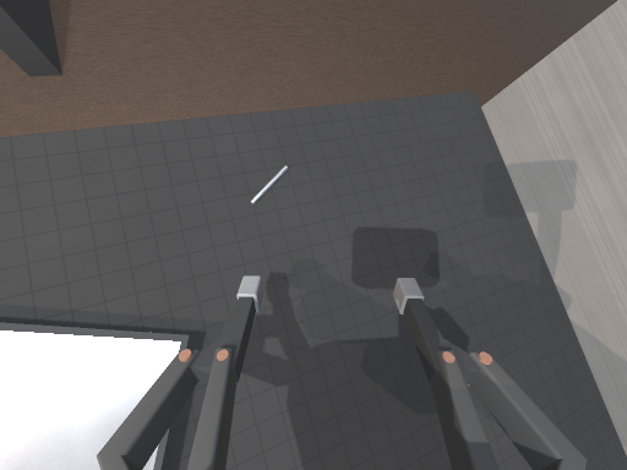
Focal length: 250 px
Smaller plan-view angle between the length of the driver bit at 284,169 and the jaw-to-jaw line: 52 degrees
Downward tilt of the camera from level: 72 degrees
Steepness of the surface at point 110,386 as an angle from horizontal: 0 degrees
